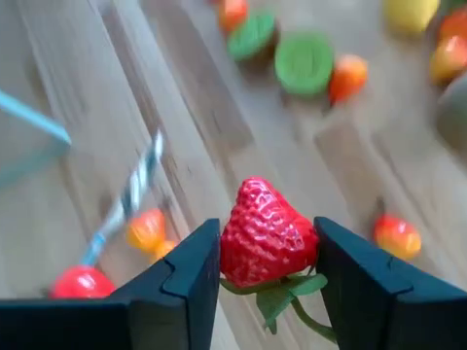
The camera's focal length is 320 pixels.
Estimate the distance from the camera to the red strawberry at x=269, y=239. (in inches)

~3.6 inches.

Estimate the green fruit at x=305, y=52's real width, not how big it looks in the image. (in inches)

~1.8 inches.

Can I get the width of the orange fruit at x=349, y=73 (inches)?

~1.1 inches.

